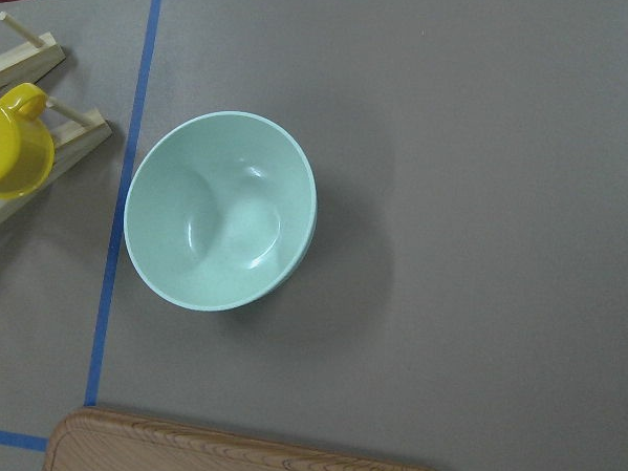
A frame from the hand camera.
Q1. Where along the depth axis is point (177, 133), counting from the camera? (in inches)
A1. 13.3

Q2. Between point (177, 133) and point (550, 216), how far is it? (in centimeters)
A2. 25.6

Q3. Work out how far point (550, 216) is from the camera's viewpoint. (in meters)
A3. 0.316

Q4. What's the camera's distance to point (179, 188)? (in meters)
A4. 0.353

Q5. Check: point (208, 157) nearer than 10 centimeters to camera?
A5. no

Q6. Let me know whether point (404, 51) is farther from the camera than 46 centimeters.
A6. no

